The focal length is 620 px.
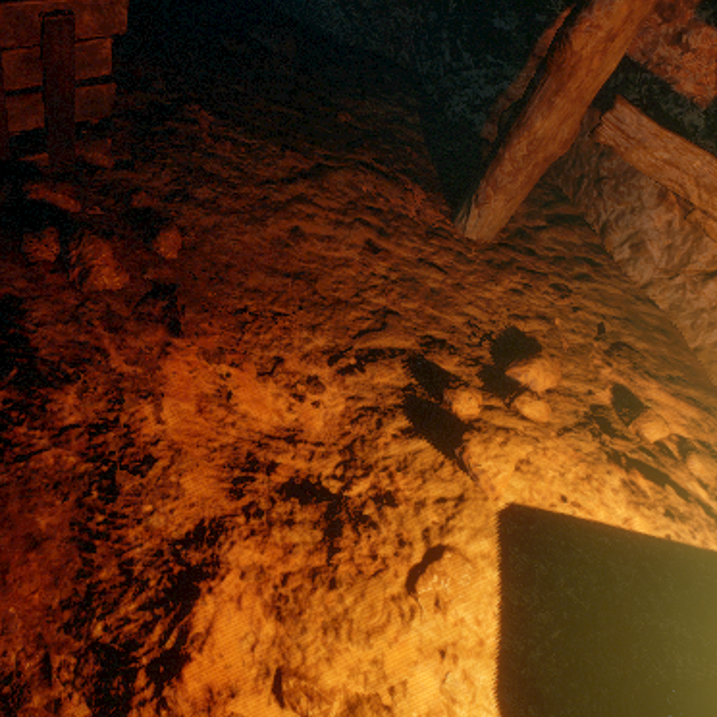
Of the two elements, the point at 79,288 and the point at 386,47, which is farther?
the point at 386,47

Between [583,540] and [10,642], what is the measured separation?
2.34 m

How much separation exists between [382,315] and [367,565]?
5.19 feet

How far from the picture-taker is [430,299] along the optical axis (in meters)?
3.86

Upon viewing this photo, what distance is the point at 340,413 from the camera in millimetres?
3045

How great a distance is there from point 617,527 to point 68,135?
338 cm

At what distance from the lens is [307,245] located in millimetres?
3712

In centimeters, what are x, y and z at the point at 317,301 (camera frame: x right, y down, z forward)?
(-25, -32, 348)

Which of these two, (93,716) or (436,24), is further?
(436,24)

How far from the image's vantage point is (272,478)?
2643 millimetres

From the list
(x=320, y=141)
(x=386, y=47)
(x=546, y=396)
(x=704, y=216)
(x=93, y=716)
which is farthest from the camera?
(x=386, y=47)

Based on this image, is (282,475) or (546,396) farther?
(546,396)

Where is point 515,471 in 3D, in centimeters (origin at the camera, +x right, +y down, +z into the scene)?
(69, 52, 296)

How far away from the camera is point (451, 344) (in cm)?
368

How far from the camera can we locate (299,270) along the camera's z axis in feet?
11.8

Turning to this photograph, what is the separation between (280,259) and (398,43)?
293 centimetres

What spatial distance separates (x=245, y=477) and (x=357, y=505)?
494 millimetres

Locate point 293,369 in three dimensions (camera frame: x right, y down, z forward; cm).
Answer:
(-35, 6, 313)

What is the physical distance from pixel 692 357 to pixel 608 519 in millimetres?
1804

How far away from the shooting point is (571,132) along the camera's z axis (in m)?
3.84

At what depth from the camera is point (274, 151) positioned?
155 inches

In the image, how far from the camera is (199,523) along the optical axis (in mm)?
2380

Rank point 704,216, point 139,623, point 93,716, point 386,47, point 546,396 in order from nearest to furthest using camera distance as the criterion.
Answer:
point 93,716, point 139,623, point 546,396, point 704,216, point 386,47
